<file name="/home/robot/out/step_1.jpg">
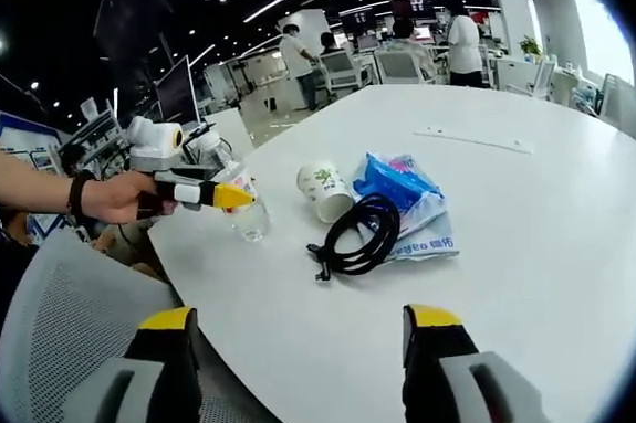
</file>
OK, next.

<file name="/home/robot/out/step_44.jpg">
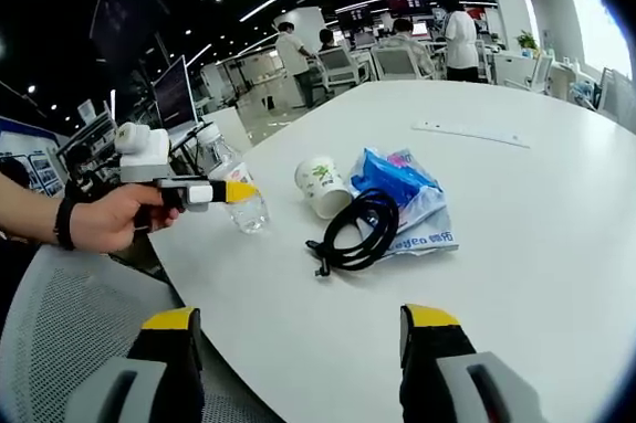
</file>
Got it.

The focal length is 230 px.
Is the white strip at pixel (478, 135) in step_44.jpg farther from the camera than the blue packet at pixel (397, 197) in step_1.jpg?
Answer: Yes.
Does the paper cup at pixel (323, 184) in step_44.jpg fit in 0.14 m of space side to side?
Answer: Yes.
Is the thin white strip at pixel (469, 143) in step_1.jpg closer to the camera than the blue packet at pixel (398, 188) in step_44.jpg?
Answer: No.
